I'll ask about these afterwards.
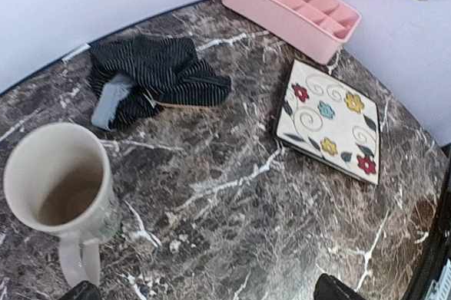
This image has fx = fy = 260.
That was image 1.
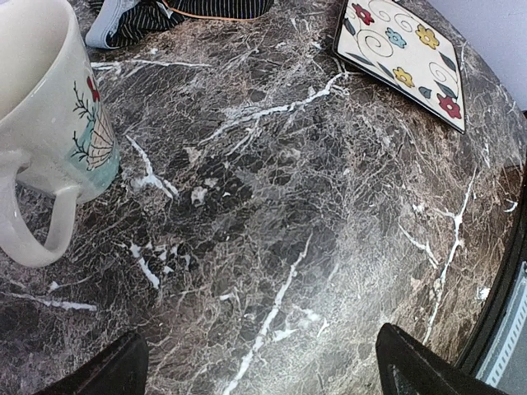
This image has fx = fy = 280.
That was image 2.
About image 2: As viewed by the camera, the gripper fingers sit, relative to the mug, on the right.
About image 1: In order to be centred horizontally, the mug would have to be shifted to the right.
